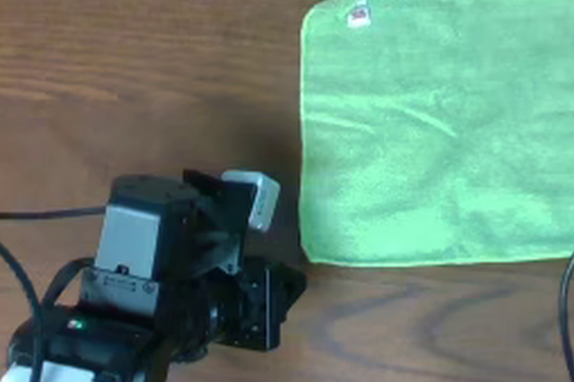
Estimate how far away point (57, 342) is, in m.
0.603
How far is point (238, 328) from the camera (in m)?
0.760
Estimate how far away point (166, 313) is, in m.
0.693
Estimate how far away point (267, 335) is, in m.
0.748
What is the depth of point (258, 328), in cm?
75.2
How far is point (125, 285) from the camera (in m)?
0.655
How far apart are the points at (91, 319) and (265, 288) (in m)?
0.149
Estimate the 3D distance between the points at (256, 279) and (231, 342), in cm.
5.6
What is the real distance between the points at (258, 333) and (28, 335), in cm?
18.9
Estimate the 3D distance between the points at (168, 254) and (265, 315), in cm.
10.5
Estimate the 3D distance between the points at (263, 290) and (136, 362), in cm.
15.0
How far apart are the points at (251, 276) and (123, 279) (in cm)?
11.9
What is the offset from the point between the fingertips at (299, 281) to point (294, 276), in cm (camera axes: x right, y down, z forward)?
-0.2, -0.6, -2.0
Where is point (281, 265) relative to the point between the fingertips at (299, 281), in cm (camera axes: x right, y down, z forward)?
-0.4, -2.2, -9.3
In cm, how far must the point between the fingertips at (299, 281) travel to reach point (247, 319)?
10.3
